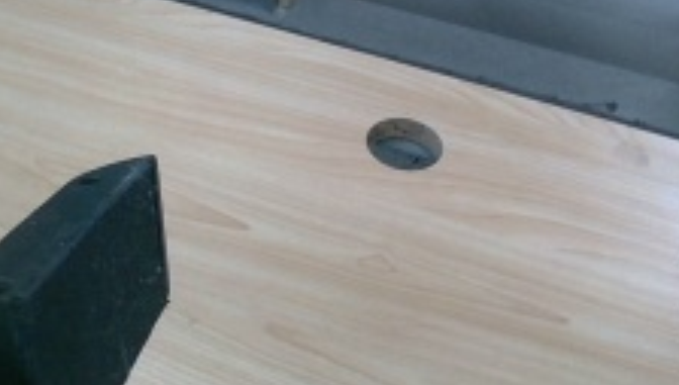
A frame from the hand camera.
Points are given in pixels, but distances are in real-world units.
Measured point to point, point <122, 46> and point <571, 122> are 321 mm apart.
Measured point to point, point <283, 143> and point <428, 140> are 94 mm apart.
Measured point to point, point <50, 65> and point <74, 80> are 24 mm apart.
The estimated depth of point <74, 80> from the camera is 440 mm.
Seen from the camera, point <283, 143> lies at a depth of 414 mm.
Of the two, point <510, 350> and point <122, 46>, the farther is point <122, 46>.
